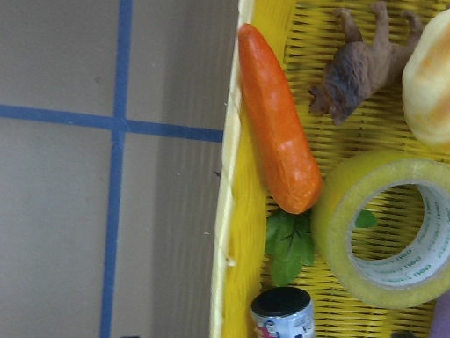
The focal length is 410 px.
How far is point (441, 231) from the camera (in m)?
0.305
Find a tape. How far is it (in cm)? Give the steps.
Location: (411, 277)
Edge pixels: (374, 306), (412, 158)
Span in pixels = √((412 − 374)² + (306 − 158)²) = 153 px
Actual span ≈ 10.9 cm
Distance from the camera = focal length × actual span ÷ span in pixels = 410 × 10.9 ÷ 153 = 29.2 cm
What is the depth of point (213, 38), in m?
0.303
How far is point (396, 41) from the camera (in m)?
0.300
